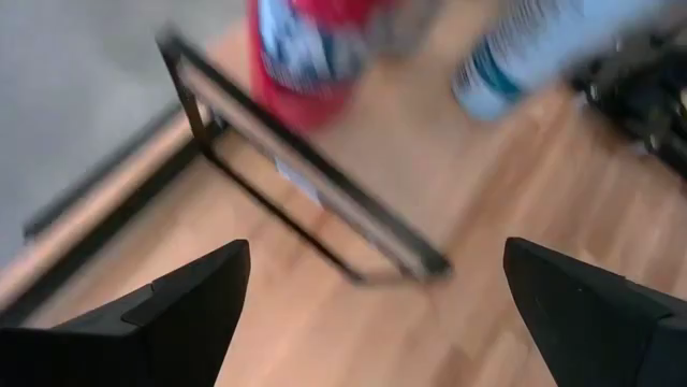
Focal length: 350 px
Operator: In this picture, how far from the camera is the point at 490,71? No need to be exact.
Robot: 22 centimeters
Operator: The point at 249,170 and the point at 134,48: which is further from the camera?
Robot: The point at 134,48
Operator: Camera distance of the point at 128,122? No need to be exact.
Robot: 118 centimeters
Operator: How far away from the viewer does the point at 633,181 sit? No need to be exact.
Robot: 47 centimeters
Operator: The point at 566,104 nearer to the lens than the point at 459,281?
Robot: Nope
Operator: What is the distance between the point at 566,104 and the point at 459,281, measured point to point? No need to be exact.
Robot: 30 centimeters
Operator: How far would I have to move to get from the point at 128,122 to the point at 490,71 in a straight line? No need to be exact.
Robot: 129 centimeters
